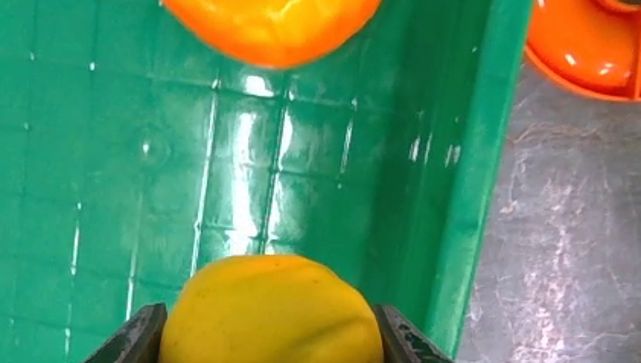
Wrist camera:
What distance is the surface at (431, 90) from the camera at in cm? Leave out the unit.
25.1

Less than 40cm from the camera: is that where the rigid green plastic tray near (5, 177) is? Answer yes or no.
Yes.

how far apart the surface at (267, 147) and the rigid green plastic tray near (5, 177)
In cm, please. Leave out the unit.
11.1

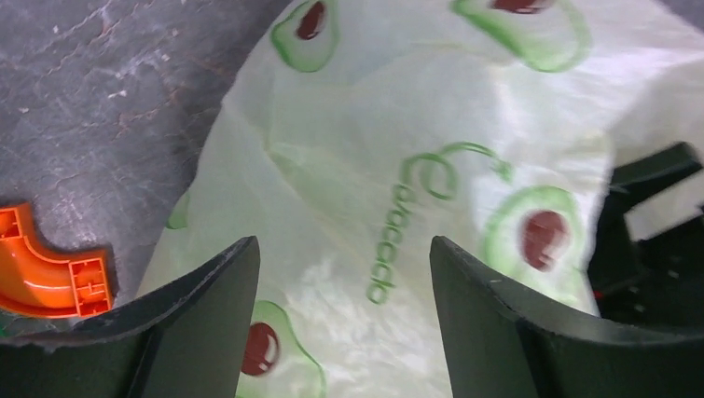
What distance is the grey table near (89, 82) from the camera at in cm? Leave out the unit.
21.7

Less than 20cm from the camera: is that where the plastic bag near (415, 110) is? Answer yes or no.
Yes.

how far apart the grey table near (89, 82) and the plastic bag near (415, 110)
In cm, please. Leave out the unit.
18.3

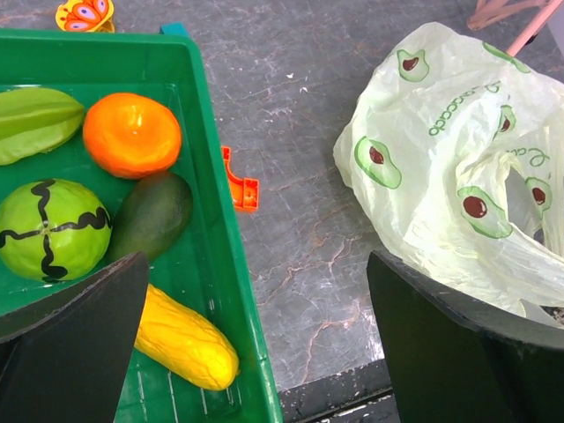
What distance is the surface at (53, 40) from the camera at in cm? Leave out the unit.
32.0

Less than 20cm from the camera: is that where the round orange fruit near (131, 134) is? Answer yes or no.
No.

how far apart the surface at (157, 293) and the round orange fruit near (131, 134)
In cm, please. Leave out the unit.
13.6

